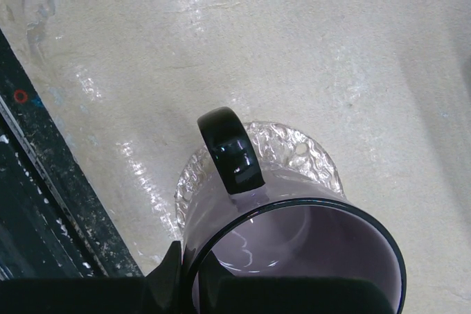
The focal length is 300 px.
the black handle size along longest axis: 3.3 cm
width of the black handle in scene: 1.5 cm
nearer item, the black rail vs the purple mug: the purple mug
distance between the black handle at (231, 149) and the black rail at (1, 159): 18.2 cm
